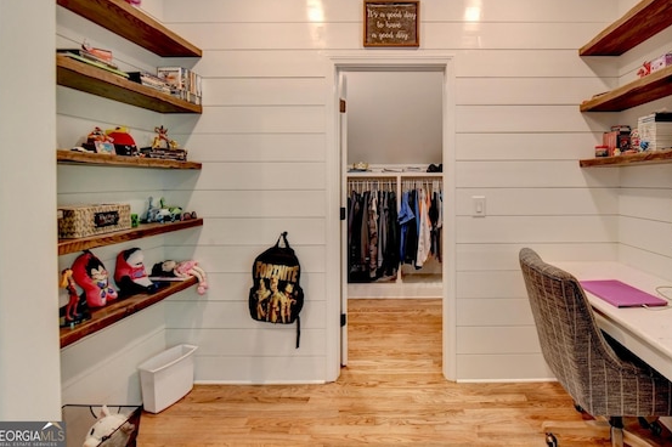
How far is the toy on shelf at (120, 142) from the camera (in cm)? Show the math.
Edge pixels: (117, 126), (131, 155)
True span ≈ 15.4 cm
Span in pixels = √((131 − 117)² + (155 − 126)²) = 32 px
Focal length ≈ 340 px
Distance from the camera = focal length × true span / span in pixels = 340 × 15.4 / 32 = 163.6 cm
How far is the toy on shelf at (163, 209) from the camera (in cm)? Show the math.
Edge pixels: (144, 210), (183, 212)
True span ≈ 22.2 cm
Span in pixels = √((183 − 144)² + (212 − 210)²) = 39 px
Distance from the camera = focal length × true span / span in pixels = 340 × 22.2 / 39 = 193.5 cm
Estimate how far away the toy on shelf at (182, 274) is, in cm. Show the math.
Edge pixels: (151, 268), (208, 285)
True span ≈ 36.1 cm
Span in pixels = √((208 − 151)² + (285 − 268)²) = 59 px
Distance from the camera = focal length × true span / span in pixels = 340 × 36.1 / 59 = 208.0 cm
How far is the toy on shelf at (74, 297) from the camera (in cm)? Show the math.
Edge pixels: (72, 269), (71, 327)
True span ≈ 24.2 cm
Span in pixels = √((72 − 71)² + (327 − 269)²) = 58 px
Distance from the camera = focal length × true span / span in pixels = 340 × 24.2 / 58 = 141.9 cm
